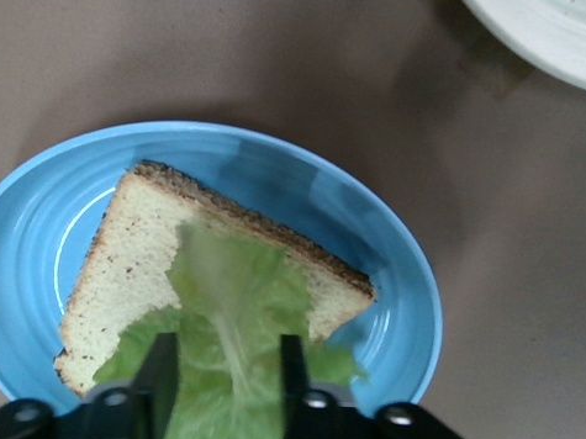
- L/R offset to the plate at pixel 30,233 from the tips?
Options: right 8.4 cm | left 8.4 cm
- left 8.4 cm
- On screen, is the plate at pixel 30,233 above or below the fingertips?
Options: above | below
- above
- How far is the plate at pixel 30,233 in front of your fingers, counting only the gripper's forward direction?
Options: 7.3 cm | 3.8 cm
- 3.8 cm
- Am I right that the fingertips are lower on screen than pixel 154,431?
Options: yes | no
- no
